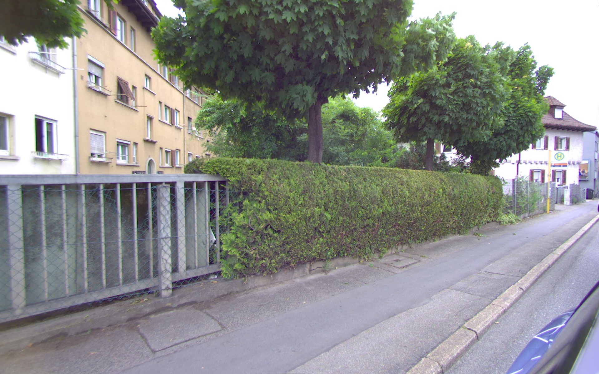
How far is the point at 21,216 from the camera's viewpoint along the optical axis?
244 cm

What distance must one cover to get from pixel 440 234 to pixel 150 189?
6.65 metres

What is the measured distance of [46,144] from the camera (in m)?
10.4

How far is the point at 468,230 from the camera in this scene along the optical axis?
27.6ft

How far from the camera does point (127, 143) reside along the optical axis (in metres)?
16.3

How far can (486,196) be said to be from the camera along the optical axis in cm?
922

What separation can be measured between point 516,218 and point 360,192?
9819 millimetres

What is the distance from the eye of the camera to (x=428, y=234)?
691 cm

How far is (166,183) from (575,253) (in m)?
8.67

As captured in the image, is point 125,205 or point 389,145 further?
point 389,145

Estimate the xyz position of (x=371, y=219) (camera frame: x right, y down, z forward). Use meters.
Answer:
(1.31, 0.60, 5.30)

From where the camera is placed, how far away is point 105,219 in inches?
116

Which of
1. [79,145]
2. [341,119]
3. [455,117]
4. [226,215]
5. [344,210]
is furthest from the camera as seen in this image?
[79,145]

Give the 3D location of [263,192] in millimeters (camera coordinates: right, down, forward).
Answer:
(-395, 111, 3774)

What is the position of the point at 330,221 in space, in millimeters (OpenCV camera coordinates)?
(508, 536, 4541)

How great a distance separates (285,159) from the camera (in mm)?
4340

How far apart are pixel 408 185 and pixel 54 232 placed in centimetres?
553

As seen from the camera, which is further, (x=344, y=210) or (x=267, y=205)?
(x=344, y=210)

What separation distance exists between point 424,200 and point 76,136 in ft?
41.0

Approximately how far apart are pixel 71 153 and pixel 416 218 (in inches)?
483

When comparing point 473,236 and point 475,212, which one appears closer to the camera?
point 473,236

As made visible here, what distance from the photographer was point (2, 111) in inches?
336

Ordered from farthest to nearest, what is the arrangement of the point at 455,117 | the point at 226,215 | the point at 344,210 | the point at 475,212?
1. the point at 475,212
2. the point at 455,117
3. the point at 344,210
4. the point at 226,215
